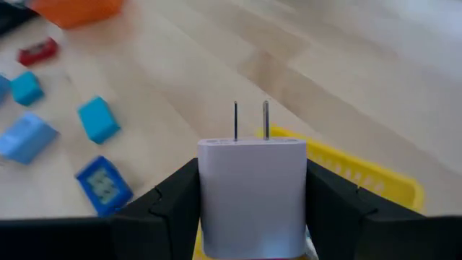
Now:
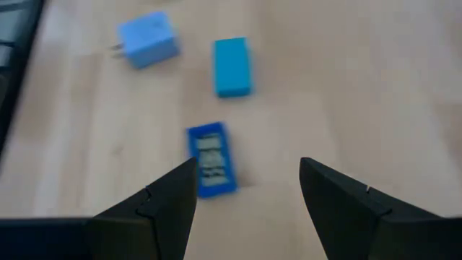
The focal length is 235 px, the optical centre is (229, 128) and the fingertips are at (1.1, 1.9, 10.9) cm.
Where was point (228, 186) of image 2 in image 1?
[122, 194]
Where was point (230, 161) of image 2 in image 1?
[120, 177]
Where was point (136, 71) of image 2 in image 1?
[27, 165]
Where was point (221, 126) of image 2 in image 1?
[104, 159]
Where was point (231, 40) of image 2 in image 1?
[90, 102]
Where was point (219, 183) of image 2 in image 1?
[114, 196]
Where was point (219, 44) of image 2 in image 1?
[82, 109]
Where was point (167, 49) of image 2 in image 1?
[46, 135]
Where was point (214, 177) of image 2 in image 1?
[107, 195]
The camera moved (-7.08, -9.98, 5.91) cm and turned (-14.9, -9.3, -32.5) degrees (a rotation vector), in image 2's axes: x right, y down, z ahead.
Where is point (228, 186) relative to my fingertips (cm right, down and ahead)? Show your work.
In image 1: (122, 194)
Lens distortion: small
Without the rotation = (122, 194) rotated by (14.9, 9.3, 32.5) degrees = (163, 80)
Disparity in y = 80 - 186 = -106 px
Pixels from centre = 80 - 128 = -48 px
Depth = (focal length * move down - pixels from centre * move ahead) / disparity = (235 * (-9.98) - (-48) * 5.91) / (-106) = (-2345.3 - (-283.68)) / (-106) = -2061.62 / (-106) = 19.4 cm
Right of the camera = (x - centre x) * depth / focal length = (228 - 229) * 19.4 / 235 = -0.1 cm
Down from the camera = (y - centre y) * depth / focal length = (186 - 128) * 19.4 / 235 = 4.8 cm
From the fingertips = (right, down, depth) - fingertips = (-0.1, 4.8, 19.4) - (1.1, 1.9, 10.9) = (-1.2, 2.9, 8.5) cm
Would the fingertips close on that exact spot? no
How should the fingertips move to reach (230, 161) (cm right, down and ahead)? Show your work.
In image 1: (120, 177)
Lens distortion: small
Without the rotation = (120, 177) rotated by (14.9, 9.3, 32.5) degrees = (169, 65)
Disparity in y = 65 - 161 = -96 px
Pixels from centre = 65 - 128 = -63 px
Depth = (focal length * move down - pixels from centre * move ahead) / disparity = (235 * (-9.98) - (-63) * 5.91) / (-96) = (-2345.3 - (-372.33)) / (-96) = -1972.97 / (-96) = 20.6 cm
Right of the camera = (x - centre x) * depth / focal length = (230 - 229) * 20.6 / 235 = 0.1 cm
Down from the camera = (y - centre y) * depth / focal length = (161 - 128) * 20.6 / 235 = 2.9 cm
From the fingertips = (right, down, depth) - fingertips = (0.1, 2.9, 20.6) - (1.1, 1.9, 10.9) = (-1.0, 1.0, 9.7) cm
Would the fingertips close on that exact spot? no
